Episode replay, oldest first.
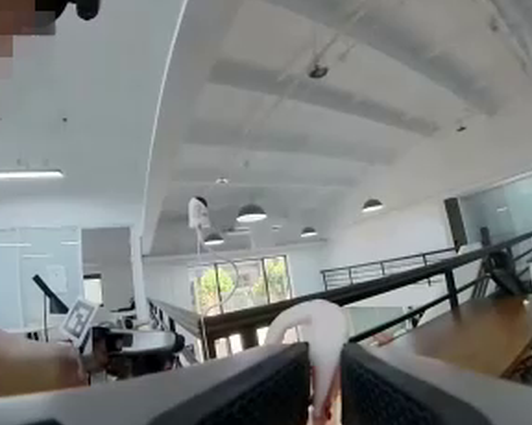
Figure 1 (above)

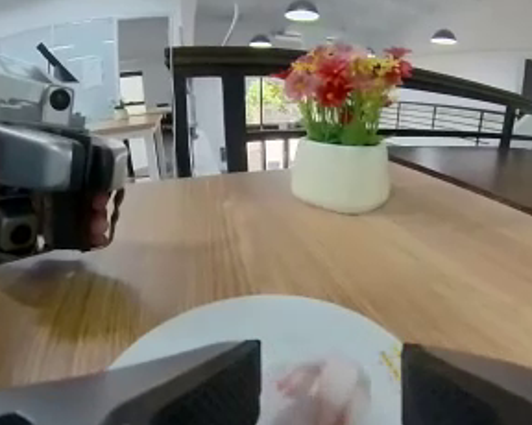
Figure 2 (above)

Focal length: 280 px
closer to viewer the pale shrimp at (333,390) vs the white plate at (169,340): The pale shrimp
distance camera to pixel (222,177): 0.5 m
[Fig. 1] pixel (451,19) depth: 2.4 m
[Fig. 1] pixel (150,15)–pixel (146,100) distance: 1.6 m
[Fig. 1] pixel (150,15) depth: 2.5 m
